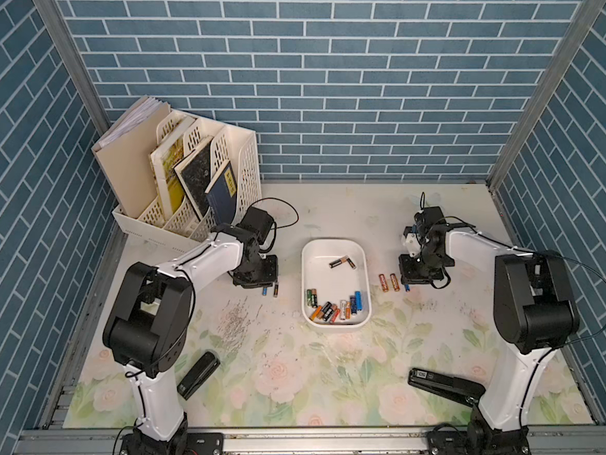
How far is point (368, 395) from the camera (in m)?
0.825
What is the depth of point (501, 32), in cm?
90.8
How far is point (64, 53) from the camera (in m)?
0.905
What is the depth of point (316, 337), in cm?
90.8
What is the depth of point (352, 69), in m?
0.976
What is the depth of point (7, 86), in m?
0.740
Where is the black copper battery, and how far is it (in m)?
(335, 262), 1.028 m
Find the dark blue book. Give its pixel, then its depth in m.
(223, 193), 1.055 m
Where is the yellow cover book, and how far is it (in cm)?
(170, 189), 99.6 cm
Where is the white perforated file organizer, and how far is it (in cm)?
(205, 169), 101.8 cm
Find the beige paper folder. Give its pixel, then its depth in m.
(123, 150), 0.906 m
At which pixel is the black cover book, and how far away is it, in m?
(193, 172), 0.993 m
